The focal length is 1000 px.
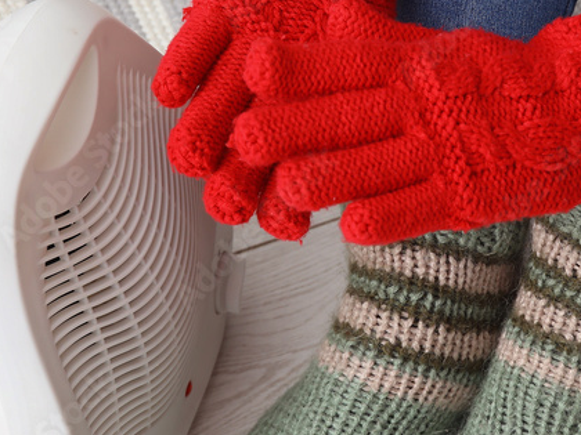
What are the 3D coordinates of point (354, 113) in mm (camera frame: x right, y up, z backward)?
(30, 48, -466)

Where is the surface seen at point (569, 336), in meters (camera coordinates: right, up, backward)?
(0.18, -0.08, -0.64)

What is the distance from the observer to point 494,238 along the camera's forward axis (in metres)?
0.65

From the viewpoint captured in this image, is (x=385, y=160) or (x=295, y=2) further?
(x=295, y=2)

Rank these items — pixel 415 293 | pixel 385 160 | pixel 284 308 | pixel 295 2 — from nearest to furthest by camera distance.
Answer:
pixel 385 160 < pixel 295 2 < pixel 415 293 < pixel 284 308

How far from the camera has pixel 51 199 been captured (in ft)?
1.83

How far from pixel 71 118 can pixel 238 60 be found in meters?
0.11

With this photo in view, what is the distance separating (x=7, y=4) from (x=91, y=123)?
0.43 metres

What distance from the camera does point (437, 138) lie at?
465 mm

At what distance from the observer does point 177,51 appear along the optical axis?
517mm

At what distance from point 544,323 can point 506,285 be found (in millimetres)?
50

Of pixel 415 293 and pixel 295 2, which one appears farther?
pixel 415 293

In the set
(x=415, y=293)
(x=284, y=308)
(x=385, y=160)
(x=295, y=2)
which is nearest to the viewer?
(x=385, y=160)

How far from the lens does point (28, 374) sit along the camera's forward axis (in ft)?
1.92

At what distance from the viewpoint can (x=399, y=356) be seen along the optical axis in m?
0.66

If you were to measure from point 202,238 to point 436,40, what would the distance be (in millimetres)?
284

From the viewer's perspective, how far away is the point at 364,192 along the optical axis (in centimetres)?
46

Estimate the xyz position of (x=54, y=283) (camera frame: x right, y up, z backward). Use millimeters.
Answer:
(-131, -37, -577)

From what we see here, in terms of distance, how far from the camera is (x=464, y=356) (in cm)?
68

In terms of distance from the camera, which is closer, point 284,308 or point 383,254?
point 383,254

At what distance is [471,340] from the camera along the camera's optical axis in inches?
26.8

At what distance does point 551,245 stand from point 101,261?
11.1 inches

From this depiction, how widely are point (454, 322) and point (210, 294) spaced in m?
0.18
